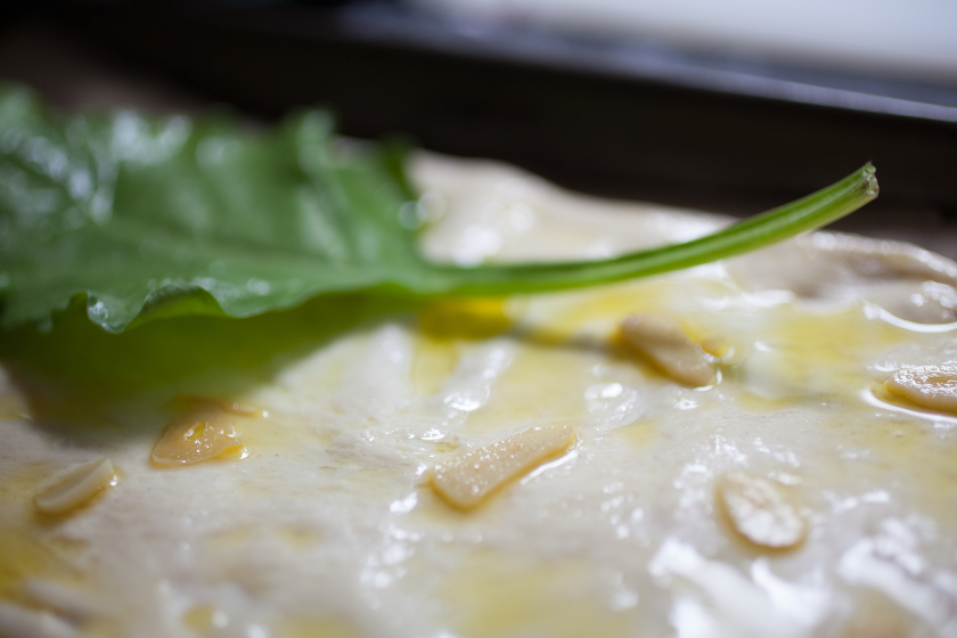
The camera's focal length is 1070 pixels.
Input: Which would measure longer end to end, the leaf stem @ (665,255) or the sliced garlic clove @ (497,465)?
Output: the leaf stem
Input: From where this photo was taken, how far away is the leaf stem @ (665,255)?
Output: 4.4 inches
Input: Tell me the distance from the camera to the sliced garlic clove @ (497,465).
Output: 3.8 inches
